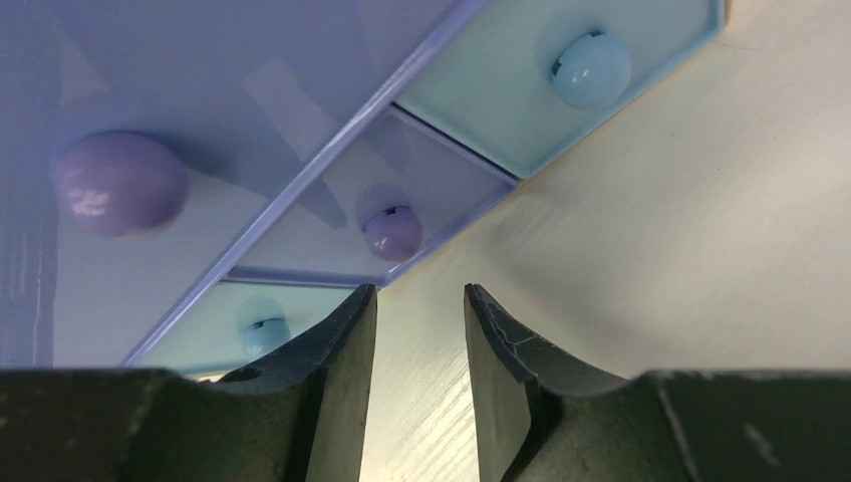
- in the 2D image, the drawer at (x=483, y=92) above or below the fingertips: above
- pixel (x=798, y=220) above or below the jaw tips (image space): above
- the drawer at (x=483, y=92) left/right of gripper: right
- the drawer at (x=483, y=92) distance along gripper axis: 14 millimeters
